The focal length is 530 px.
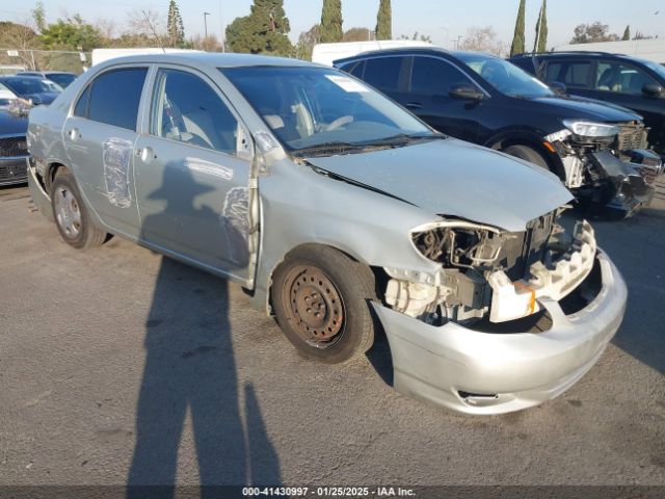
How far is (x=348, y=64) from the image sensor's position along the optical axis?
784 centimetres

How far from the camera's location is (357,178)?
2.87 metres

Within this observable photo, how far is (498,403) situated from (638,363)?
1306 mm

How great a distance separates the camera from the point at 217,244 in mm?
3514

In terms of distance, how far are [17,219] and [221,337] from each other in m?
4.23

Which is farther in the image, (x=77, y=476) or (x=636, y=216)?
(x=636, y=216)

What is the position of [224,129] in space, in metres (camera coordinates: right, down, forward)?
(-0.70, -0.78, 3.41)

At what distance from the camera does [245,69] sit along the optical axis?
3709 millimetres

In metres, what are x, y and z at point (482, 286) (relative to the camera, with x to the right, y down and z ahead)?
(0.75, 0.19, 2.64)

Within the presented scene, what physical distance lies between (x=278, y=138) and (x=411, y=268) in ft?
4.07

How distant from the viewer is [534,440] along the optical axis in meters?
2.58

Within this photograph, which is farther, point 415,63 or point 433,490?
point 415,63

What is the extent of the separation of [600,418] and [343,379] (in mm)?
1368

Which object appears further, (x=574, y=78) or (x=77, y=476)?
(x=574, y=78)

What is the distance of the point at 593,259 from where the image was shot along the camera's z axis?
319 centimetres

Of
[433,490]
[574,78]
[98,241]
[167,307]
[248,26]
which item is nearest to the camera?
[433,490]

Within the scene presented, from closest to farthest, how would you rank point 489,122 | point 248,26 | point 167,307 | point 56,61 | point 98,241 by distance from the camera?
1. point 167,307
2. point 98,241
3. point 489,122
4. point 56,61
5. point 248,26

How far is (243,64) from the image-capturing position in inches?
148

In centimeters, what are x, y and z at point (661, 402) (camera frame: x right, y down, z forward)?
(179, 84, 288)

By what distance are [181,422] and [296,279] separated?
3.28ft

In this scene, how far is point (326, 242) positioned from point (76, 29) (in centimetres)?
4853

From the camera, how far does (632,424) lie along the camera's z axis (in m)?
2.70

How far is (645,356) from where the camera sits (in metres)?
3.31
